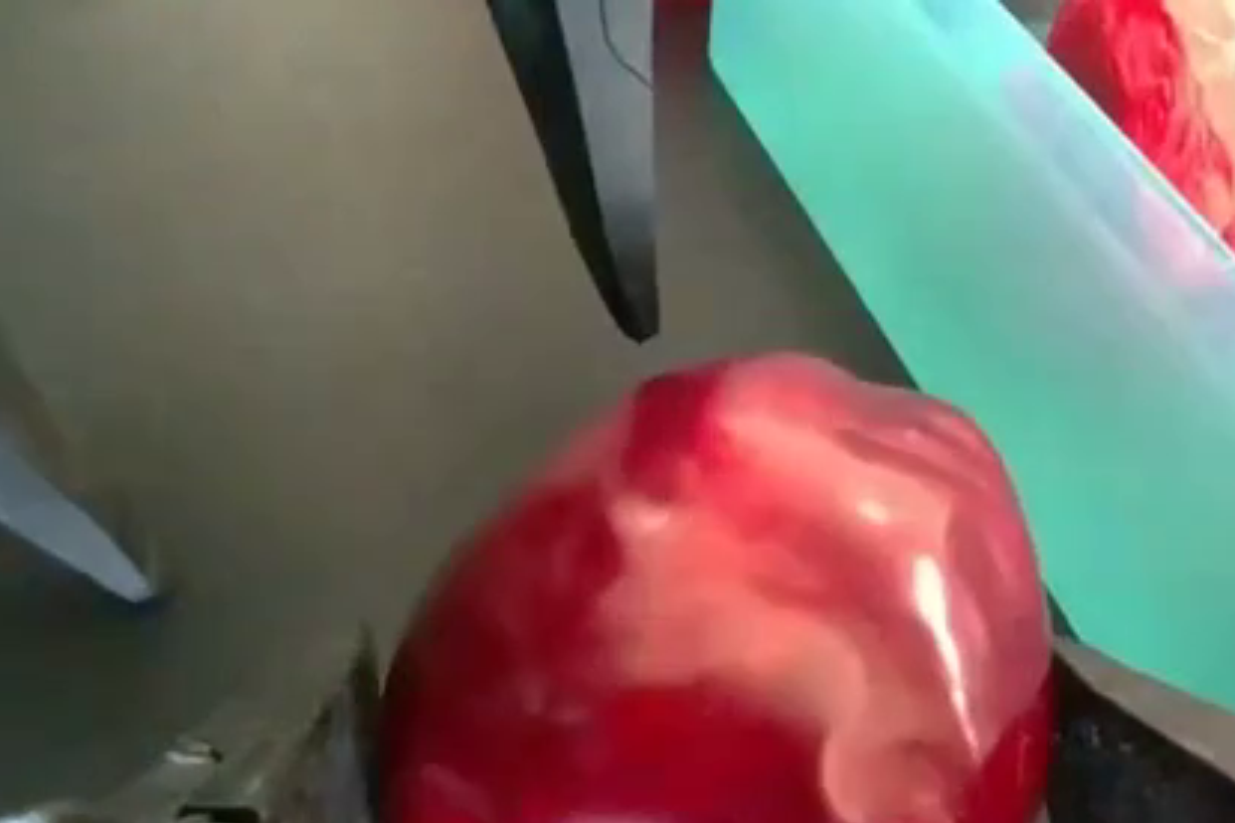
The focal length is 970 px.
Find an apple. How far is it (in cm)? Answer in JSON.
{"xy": [726, 702], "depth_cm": 8.0}
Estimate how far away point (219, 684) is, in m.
0.138
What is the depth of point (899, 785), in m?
0.078
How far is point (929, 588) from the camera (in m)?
0.085
